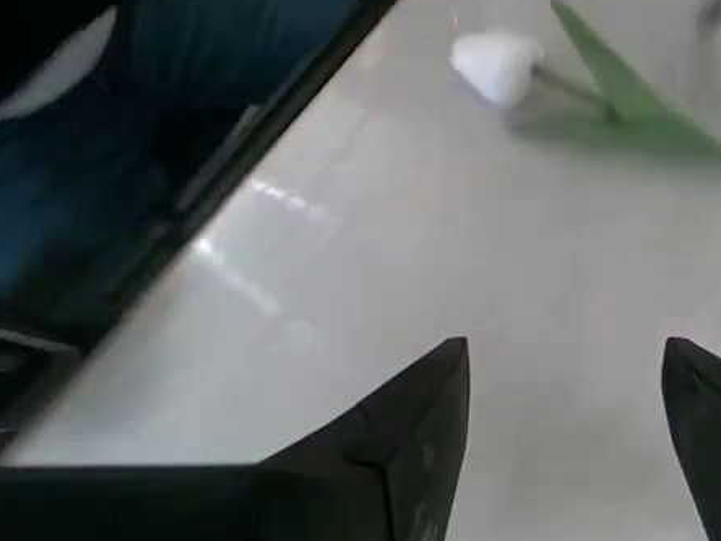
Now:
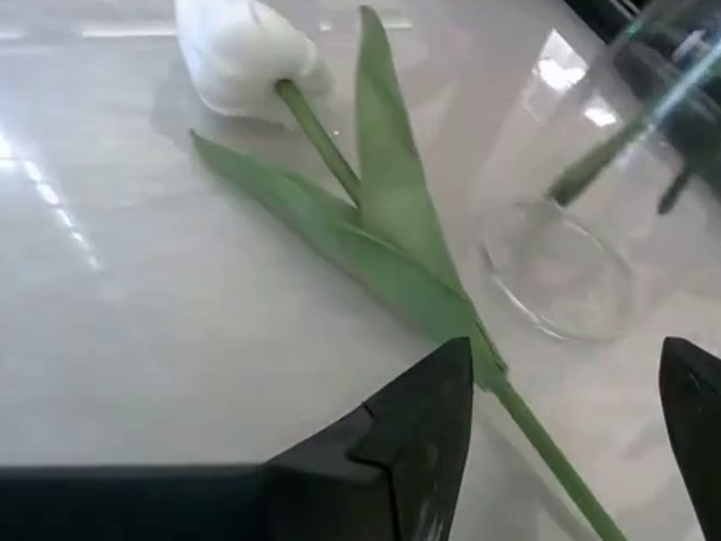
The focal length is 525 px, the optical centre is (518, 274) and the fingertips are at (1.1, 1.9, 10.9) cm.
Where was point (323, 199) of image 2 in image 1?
[592, 117]
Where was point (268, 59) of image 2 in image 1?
[523, 67]
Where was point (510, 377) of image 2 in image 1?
out of view
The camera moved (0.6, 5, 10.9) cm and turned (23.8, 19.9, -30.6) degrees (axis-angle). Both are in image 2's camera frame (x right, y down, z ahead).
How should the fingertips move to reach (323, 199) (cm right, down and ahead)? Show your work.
Match in image 1: (592, 117)
Lens distortion: small
Without the rotation = (592, 117) rotated by (-23.8, -19.9, 30.6) degrees = (425, 341)
Disparity in y = 341 - 199 = 142 px
Pixels from centre = 341 - 274 = 67 px
Depth = (focal length * move down - pixels from centre * move ahead) / disparity = (525 * 5 - 67 * 10.9) / 142 = (2625 - 730.3) / 142 = 1894.7 / 142 = 13.3 cm
Right of the camera = (x - centre x) * depth / focal length = (323 - 518) * 13.3 / 525 = -4.9 cm
Down from the camera = (y - centre y) * depth / focal length = (199 - 274) * 13.3 / 525 = -1.9 cm
Offset = (right, down, depth) - fingertips = (-4.9, -1.9, 13.3) - (1.1, 1.9, 10.9) = (-6.0, -3.8, 2.4) cm
Between the fingers? no
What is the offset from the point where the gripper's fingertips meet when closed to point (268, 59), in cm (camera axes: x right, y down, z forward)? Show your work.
Match in image 1: (523, 67)
Lens distortion: small
Without the rotation = (523, 67) rotated by (-23.8, -19.9, 30.6) degrees = (393, 267)
Disparity in y = 267 - 59 = 208 px
Pixels from centre = 267 - 274 = -7 px
Depth = (focal length * move down - pixels from centre * move ahead) / disparity = (525 * 5 - (-7) * 10.9) / 208 = (2625 - (-76.3)) / 208 = 2701.3 / 208 = 13.0 cm
Right of the camera = (x - centre x) * depth / focal length = (268 - 518) * 13.0 / 525 = -6.2 cm
Down from the camera = (y - centre y) * depth / focal length = (59 - 274) * 13.0 / 525 = -5.3 cm
Offset = (right, down, depth) - fingertips = (-6.2, -5.3, 13.0) - (1.1, 1.9, 10.9) = (-7.3, -7.2, 2.1) cm
Between the fingers? no
